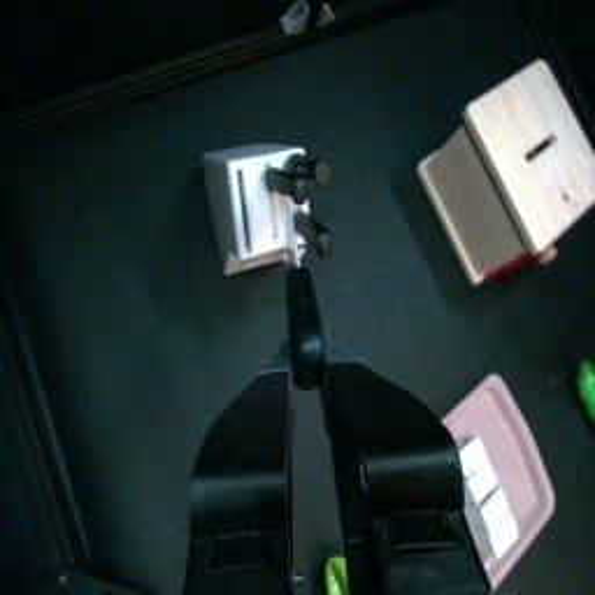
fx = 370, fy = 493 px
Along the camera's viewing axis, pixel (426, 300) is 448 millimetres out.
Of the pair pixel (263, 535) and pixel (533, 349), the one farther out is pixel (533, 349).
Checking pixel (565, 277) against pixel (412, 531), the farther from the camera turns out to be pixel (565, 277).
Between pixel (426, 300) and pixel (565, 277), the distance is 211 millimetres.
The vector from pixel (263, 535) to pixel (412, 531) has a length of 29 millimetres.
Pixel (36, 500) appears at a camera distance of 334 millimetres.
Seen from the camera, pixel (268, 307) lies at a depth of 411 millimetres.
